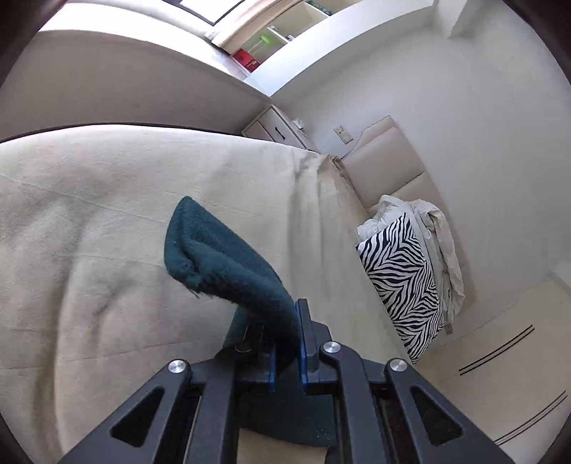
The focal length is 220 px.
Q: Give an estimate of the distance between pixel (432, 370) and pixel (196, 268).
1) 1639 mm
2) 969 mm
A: 1)
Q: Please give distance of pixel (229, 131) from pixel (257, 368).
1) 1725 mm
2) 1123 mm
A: 1)
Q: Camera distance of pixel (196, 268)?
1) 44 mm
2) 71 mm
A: 2)
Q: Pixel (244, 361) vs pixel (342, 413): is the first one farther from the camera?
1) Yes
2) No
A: 1)
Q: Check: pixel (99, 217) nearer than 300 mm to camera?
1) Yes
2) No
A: 1)
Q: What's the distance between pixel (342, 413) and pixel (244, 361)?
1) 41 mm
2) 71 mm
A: 1)
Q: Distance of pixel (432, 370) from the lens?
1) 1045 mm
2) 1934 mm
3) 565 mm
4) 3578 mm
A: 1)
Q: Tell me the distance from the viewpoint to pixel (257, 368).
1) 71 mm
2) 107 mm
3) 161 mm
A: 1)
